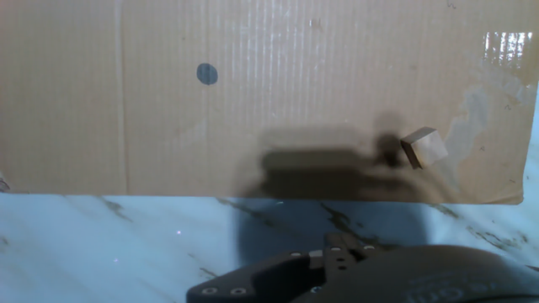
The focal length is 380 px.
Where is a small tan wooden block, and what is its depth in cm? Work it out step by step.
Location: (424, 146)
Edge pixels: (416, 130), (432, 164)
Span in the image = √((432 − 416)² + (164 − 130)²) = 38 px
Physical span ≈ 3.9 cm
Depth = focal length × physical span ÷ span in the image = 380 × 3.9 ÷ 38 = 39.0 cm
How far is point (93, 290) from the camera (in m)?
0.441
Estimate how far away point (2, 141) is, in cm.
40.4
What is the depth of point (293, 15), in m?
0.388
